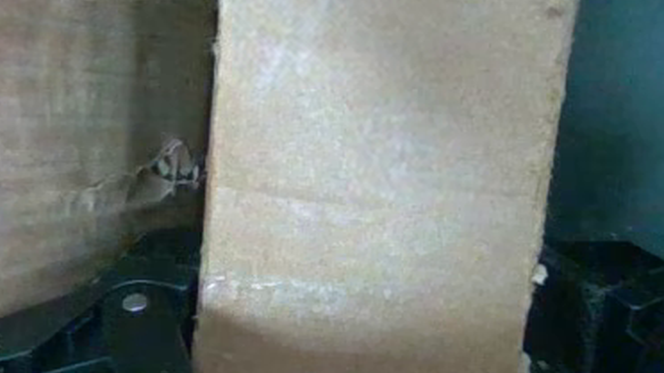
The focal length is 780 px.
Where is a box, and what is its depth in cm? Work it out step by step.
Pixel: (386, 138)
Edge pixels: (213, 98), (554, 146)
Span in the image = √((554 − 213)² + (146 − 98)²) = 344 px
Real span ≈ 5.3 cm
Distance from the camera = focal length × real span ÷ span in the image = 780 × 5.3 ÷ 344 = 12.0 cm
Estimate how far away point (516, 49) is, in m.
0.116
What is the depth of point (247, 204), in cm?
12.3
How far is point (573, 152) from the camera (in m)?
0.268
